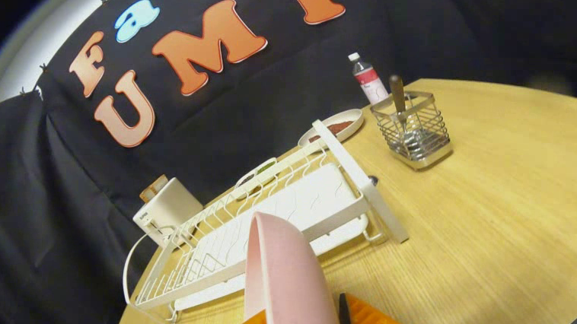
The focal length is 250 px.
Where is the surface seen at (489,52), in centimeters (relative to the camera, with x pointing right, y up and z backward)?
(74.7, 54.3, -64.3)

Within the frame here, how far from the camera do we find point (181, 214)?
624 mm

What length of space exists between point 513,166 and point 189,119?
0.921m

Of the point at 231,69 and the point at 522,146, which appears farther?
the point at 231,69

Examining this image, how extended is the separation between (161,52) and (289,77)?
509mm

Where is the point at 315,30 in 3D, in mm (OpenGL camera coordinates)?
(75, 525, -739)

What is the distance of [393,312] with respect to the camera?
5.85 inches

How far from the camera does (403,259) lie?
0.640ft

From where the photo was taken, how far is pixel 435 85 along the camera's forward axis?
67.3 centimetres

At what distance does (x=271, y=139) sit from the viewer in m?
0.879

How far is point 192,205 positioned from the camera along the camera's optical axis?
2.347ft

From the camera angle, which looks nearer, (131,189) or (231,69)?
(231,69)

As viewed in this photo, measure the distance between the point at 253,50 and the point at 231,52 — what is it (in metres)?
0.079

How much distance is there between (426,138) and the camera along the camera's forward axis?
11.55 inches

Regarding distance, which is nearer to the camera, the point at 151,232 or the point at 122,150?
the point at 151,232

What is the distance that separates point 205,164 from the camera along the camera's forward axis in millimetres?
919

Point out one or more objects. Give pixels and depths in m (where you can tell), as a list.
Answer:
- white bottle (368, 77): 0.604 m
- pink plate (294, 322): 0.073 m
- small dish (334, 126)
- wooden table (508, 231): 0.141 m
- spoon (399, 103)
- wire basket (412, 128)

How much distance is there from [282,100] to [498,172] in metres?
0.716
